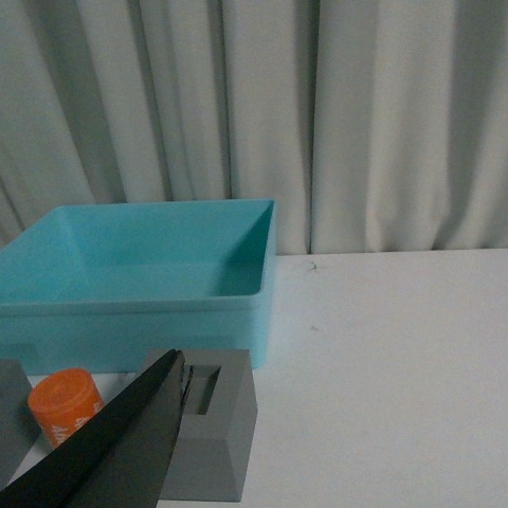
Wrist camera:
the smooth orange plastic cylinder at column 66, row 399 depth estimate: 0.320 m
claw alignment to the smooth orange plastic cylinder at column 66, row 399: 0.190 m left, then 0.184 m down
